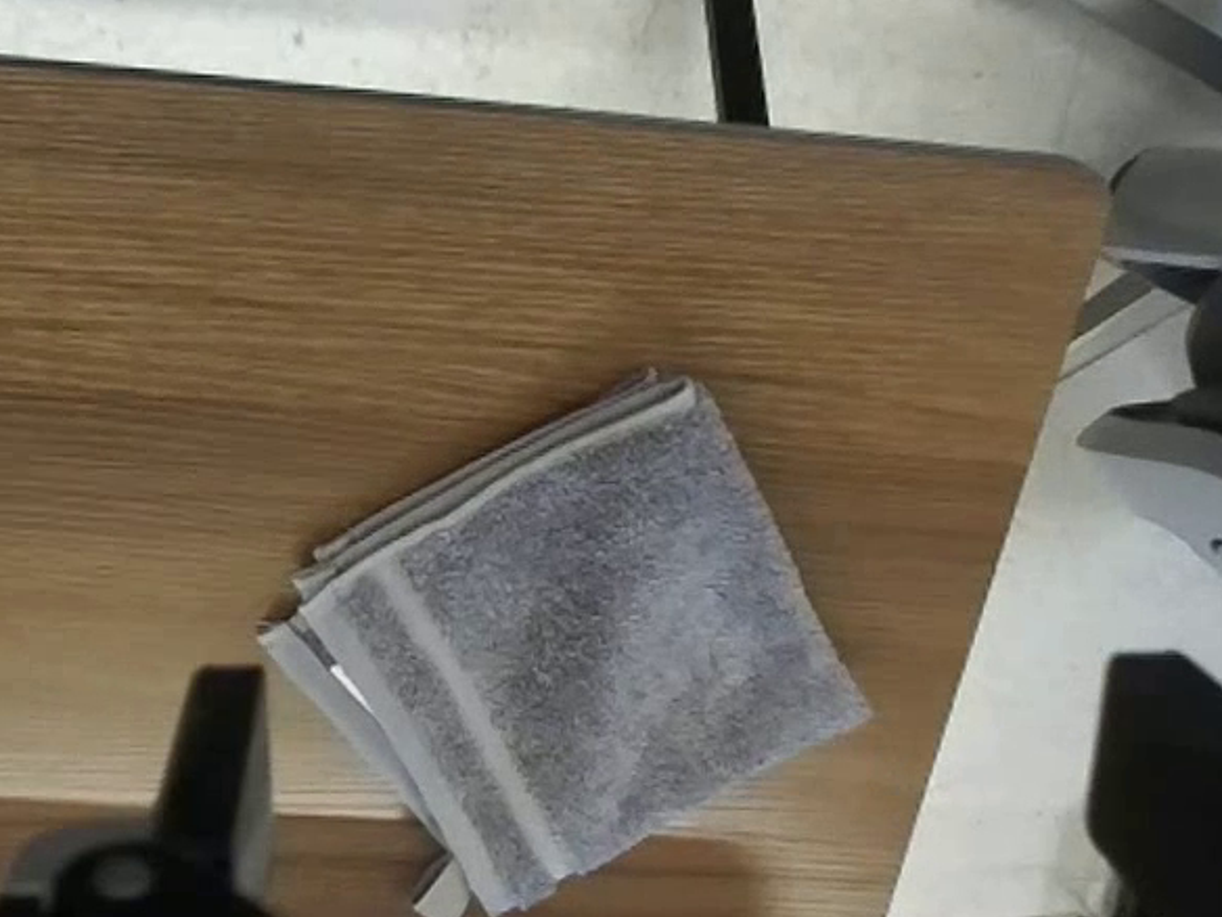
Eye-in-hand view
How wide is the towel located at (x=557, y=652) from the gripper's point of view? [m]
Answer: 0.181 meters
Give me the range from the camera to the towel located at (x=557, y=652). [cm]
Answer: 58.2 centimeters
